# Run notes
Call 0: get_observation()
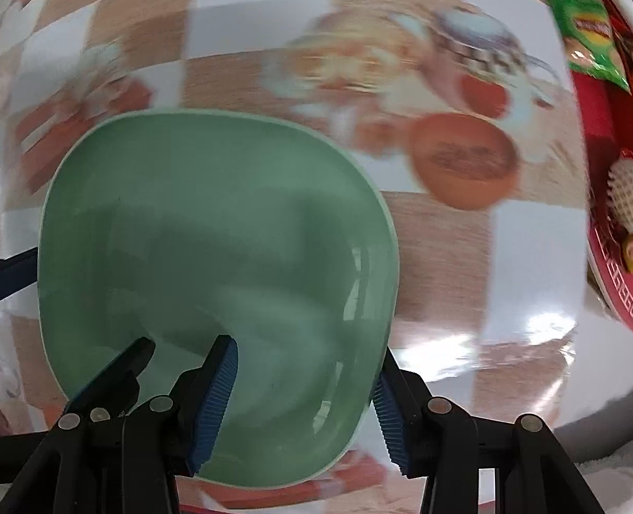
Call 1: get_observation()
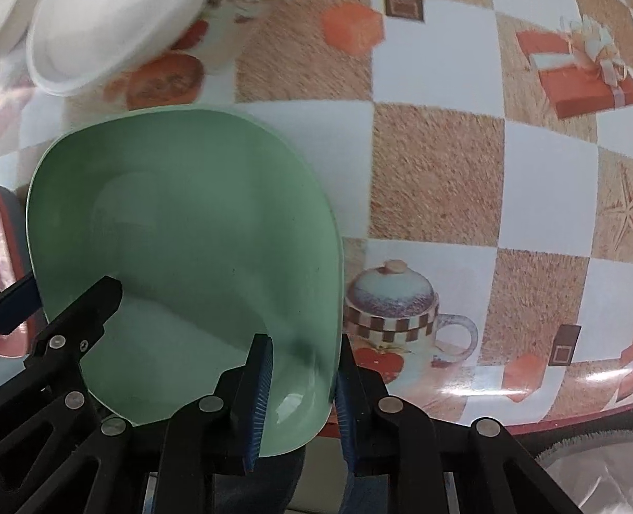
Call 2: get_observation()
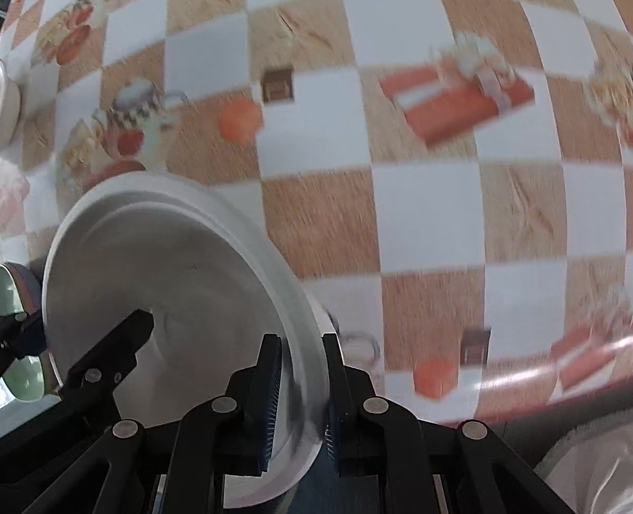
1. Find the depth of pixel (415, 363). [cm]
22.3 cm
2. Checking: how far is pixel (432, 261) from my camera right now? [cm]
21.1 cm
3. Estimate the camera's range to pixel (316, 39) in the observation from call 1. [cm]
14.4 cm
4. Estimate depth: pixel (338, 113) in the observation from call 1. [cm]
15.1 cm
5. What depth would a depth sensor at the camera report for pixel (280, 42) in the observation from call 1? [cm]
14.6 cm
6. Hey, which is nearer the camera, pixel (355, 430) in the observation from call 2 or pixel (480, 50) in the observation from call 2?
pixel (355, 430) in the observation from call 2
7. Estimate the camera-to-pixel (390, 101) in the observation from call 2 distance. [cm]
19.7 cm
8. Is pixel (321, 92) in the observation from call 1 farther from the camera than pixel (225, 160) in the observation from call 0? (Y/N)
Y
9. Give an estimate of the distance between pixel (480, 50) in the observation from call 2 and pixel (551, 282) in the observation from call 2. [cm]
18.3 cm
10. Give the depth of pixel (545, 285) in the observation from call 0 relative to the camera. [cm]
12.6 cm
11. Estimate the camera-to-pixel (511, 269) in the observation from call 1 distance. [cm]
15.6 cm
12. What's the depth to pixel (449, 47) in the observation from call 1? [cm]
13.7 cm
